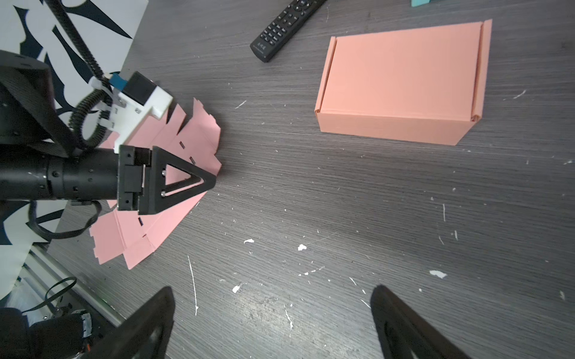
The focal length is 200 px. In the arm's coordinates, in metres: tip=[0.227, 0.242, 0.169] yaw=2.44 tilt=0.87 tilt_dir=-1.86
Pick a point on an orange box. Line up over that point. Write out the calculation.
Orange box: at (402, 87)
Where the gripper would land: (331, 268)
Gap right in the image ≈ 0.094 m
Gap up in the image ≈ 0.170 m
Image right, in the arm's axes = (cos(yaw), sin(yaw)) = (cos(2.44), sin(2.44)) = (-0.764, 0.645)
Image up, in the arm's axes = (-sin(yaw), cos(yaw)) = (-0.645, -0.764)
Move = gap right * image right + gap up * image up = 0.094 * (-0.764, 0.645) + 0.170 * (-0.645, -0.764) = (-0.181, -0.069) m
Goal = tip + move = (0.227, 0.242) + (-0.181, -0.069) = (0.046, 0.173) m
Length of the move = sqrt((-0.181)^2 + (-0.069)^2) = 0.194 m
Already lined up (within 0.02 m)? 0.194 >= 0.02, so no
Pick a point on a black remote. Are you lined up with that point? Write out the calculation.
Black remote: at (284, 26)
Where the gripper would land: (331, 268)
Gap right in the image ≈ -0.039 m
Gap up in the image ≈ 0.342 m
Image right, in the arm's axes = (cos(yaw), sin(yaw)) = (cos(2.44), sin(2.44)) = (-0.764, 0.645)
Image up, in the arm's axes = (-sin(yaw), cos(yaw)) = (-0.645, -0.764)
Move = gap right * image right + gap up * image up = -0.039 * (-0.764, 0.645) + 0.342 * (-0.645, -0.764) = (-0.191, -0.286) m
Goal = tip + move = (0.227, 0.242) + (-0.191, -0.286) = (0.036, -0.044) m
Length of the move = sqrt((-0.191)^2 + (-0.286)^2) = 0.344 m
Lined up (within 0.02 m)? 0.344 >= 0.02, so no
